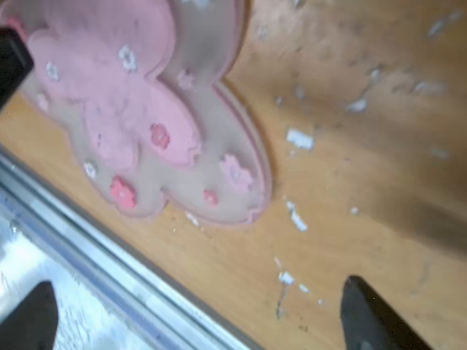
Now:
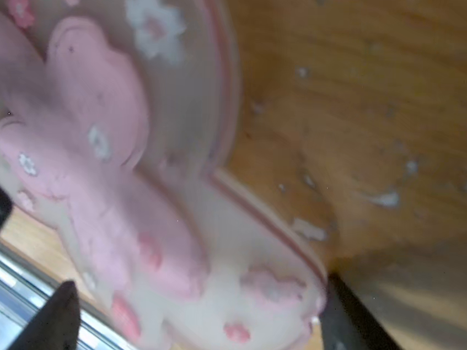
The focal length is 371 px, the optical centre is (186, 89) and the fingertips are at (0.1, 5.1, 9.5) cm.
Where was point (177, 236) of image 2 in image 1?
[184, 125]
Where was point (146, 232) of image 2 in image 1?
[160, 122]
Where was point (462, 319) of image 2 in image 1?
[417, 210]
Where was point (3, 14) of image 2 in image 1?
out of view
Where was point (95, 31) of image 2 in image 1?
out of view
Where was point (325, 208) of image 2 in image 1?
[312, 116]
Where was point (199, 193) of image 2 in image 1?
[203, 96]
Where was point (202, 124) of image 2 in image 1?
[215, 49]
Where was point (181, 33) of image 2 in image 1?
out of view
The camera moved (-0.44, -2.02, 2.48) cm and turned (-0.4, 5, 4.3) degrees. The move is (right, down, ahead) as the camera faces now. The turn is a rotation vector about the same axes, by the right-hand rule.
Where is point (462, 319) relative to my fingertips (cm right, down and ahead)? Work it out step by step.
In image 1: (417, 210)
Lens distortion: small
Without the rotation = (417, 210) rotated by (0.4, -5, -4.3) degrees = (382, 186)
Shift in y = 186 − 319 = -133 px
Pixels from centre = 186 − 89 = 97 px
Depth = (focal length × move down − pixels from centre × move ahead) ÷ shift = (371 × (-2.02) − 97 × 2.48) ÷ (-133) = (-749.42 − 240.56) ÷ (-133) = -989.98 ÷ (-133) = 7.4 cm
Right of the camera ≈ 5.5 cm
Down from the camera ≈ 4.3 cm
From the fingertips = (right, down, depth) − fingertips = (5.5, 4.3, 7.4) − (0.1, 5.1, 9.5) = (5.4, -0.8, -2.1) cm
Between the fingers? no
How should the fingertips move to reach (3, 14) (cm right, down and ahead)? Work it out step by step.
In image 1: out of view, so can't triangulate
Depth ≈ 10.2 cm
Right of the camera ≈ -5.1 cm
Down from the camera ≈ -1.9 cm
From the fingertips = (right, down, depth) − fingertips = (-5.1, -1.9, 10.2) − (0.1, 5.1, 9.5) = (-5.2, -7.0, 0.7) cm
Between the fingers? no
